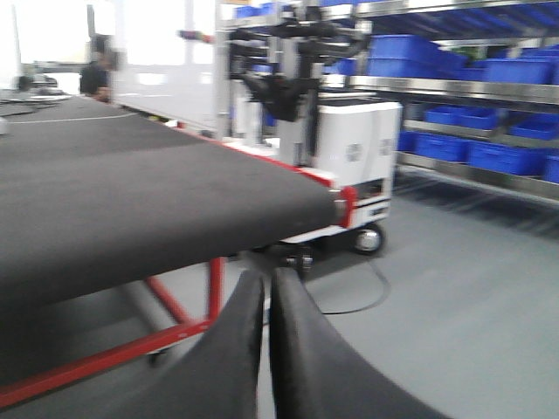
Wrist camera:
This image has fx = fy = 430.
Compute the norm of the vector from point <337, 374> to the point located at <132, 193>. (Unit: m) A rough figure will do. Answer in JSON. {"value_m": 0.9}
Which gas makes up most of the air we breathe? Nitrogen
For my depth test, please say which of point <190, 15> and the point located at <132, 193> is the farther object. Answer in JSON. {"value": "point <190, 15>"}
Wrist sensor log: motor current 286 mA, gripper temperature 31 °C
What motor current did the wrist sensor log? 286 mA
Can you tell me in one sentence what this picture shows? It shows an indoor workspace with a dark-topped table on a red frame, a white wheeled machine behind it, and shelves of blue bins in the background.
What's the camera depth reading for the shelf located at <489, 87> (m)? A rough figure will do. Answer in JSON. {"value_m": 2.8}
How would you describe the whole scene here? This looks like a lab or warehouse-style room with a smooth grey floor. A large dark tabletop with red supports fills the left side, and a white machine on wheels with a dark arm-like part stands beyond it. Blue bins sit on racks at the right, and the background is blurry.
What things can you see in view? Dark table, red frame, white wheeled machine, blue bins, racks, grey floor
